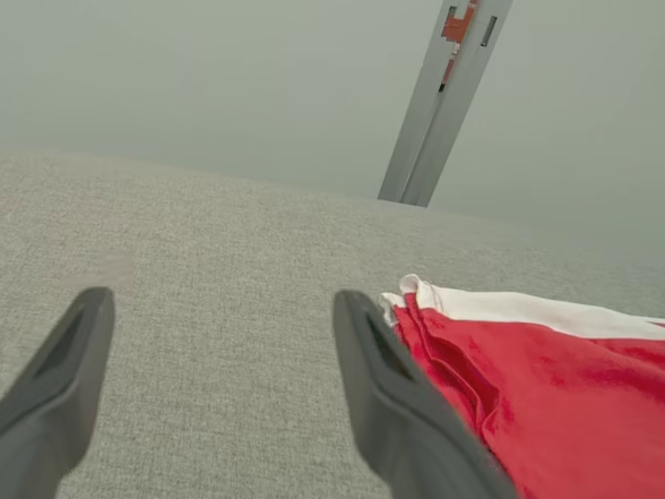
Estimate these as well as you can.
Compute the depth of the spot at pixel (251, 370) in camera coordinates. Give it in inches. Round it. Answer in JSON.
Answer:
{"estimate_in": 10}
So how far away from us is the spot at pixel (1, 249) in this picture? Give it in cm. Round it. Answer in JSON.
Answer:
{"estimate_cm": 29}
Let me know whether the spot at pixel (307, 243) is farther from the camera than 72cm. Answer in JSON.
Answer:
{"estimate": false}
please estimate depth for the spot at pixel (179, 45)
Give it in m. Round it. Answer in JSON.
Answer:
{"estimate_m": 0.69}
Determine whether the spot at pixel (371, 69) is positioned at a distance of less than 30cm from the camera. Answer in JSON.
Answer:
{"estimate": false}
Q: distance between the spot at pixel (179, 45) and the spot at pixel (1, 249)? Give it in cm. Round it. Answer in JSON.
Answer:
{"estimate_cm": 48}
